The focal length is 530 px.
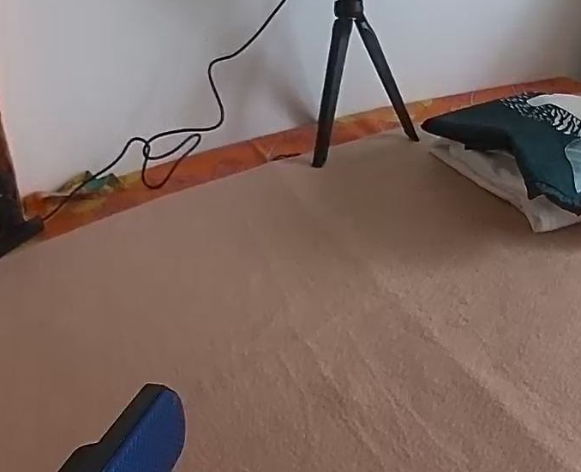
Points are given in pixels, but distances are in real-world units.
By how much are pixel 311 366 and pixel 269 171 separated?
0.914ft

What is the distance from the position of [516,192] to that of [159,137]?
0.399 m

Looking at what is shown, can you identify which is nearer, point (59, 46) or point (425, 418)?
point (425, 418)

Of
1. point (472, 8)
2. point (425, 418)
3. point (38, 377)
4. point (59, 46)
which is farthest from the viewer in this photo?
point (472, 8)

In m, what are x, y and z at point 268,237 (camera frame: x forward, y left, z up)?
(0.454, 0.019, -0.001)

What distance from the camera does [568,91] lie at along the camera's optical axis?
0.766 metres

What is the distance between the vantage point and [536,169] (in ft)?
1.312

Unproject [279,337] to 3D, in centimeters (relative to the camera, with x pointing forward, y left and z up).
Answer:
(35.0, 0.8, -6.7)

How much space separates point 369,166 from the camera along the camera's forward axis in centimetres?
54.7

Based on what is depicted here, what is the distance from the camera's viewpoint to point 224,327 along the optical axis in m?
0.366

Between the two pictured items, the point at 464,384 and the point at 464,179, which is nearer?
the point at 464,384

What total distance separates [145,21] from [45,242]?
0.251 m

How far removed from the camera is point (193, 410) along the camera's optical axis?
12.10 inches

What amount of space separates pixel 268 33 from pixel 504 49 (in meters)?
0.393

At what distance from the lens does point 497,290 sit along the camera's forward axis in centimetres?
36.1

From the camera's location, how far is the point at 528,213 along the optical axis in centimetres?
43.2

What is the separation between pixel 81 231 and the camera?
0.506 meters

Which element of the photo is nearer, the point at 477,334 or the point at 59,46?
the point at 477,334

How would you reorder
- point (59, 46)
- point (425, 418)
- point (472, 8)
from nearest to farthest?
point (425, 418)
point (59, 46)
point (472, 8)

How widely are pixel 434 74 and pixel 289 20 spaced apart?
24.5cm

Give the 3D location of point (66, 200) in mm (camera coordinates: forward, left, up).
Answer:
(556, 254, 39)

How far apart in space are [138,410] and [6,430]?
284 mm

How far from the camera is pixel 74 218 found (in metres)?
0.531
